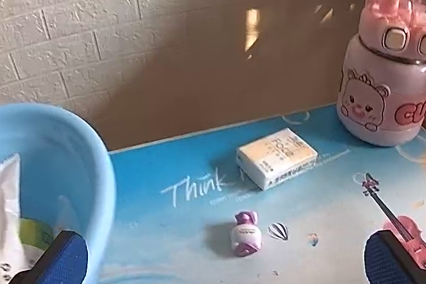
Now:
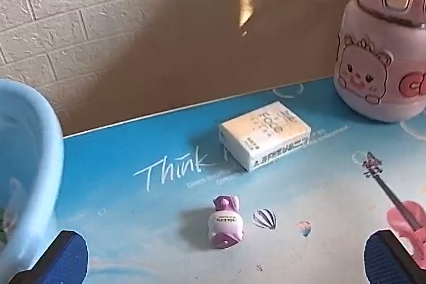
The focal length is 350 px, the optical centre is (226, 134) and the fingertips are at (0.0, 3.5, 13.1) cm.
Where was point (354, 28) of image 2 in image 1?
[356, 64]
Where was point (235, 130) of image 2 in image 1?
[251, 154]
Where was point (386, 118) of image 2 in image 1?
[383, 143]
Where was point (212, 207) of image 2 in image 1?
[234, 221]
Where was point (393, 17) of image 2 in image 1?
[392, 56]
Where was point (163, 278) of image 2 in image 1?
[191, 282]
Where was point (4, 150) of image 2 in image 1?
[43, 169]
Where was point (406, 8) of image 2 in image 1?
[403, 48]
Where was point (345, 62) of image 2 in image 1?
[348, 94]
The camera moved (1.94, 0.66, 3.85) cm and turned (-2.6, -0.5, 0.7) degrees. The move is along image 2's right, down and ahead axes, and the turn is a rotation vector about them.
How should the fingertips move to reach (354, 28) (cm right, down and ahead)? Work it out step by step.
In image 1: (356, 64)
Lens distortion: too large to triangulate
Depth by eye ≈ 28.0 cm
Right of the camera ≈ 11.2 cm
Down from the camera ≈ -9.2 cm
Offset = (right, down, depth) - fingertips = (11.2, -9.2, 28.0) - (0.0, 3.5, 13.1) = (11.2, -12.7, 14.9) cm
Would the fingertips close on that exact spot? no
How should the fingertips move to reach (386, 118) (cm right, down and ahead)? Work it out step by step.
In image 1: (383, 143)
Lens distortion: too large to triangulate
Depth by eye ≈ 30.4 cm
Right of the camera ≈ 15.0 cm
Down from the camera ≈ -1.5 cm
Offset = (right, down, depth) - fingertips = (15.0, -1.5, 30.4) - (0.0, 3.5, 13.1) = (15.0, -5.0, 17.3) cm
Would the fingertips close on that exact spot? no
